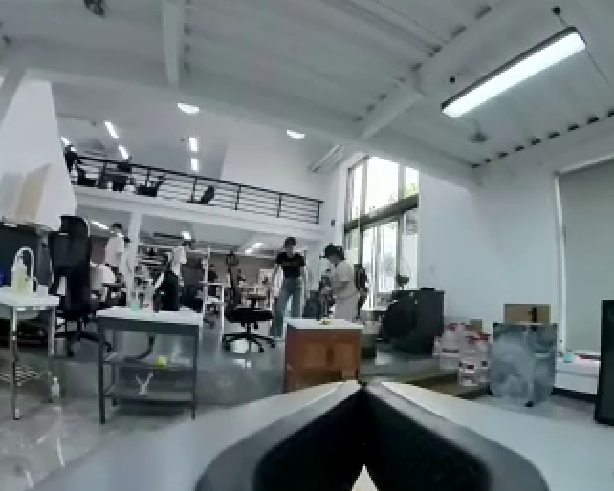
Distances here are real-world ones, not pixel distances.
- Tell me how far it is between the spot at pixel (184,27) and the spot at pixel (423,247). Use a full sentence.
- The vector from the spot at pixel (184,27) to the spot at pixel (423,247) has a length of 14.7ft.
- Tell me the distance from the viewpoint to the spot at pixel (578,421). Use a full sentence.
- The z-distance from the camera to the spot at pixel (578,421) is 5.2ft.
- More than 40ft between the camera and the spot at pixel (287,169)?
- nope
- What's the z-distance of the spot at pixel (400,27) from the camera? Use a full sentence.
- The camera's distance to the spot at pixel (400,27) comes out to 5.7ft.
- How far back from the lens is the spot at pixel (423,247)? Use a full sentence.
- From the look of it, the spot at pixel (423,247) is 15.5ft from the camera.
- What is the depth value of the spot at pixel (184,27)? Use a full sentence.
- The camera's distance to the spot at pixel (184,27) comes out to 6.4ft.
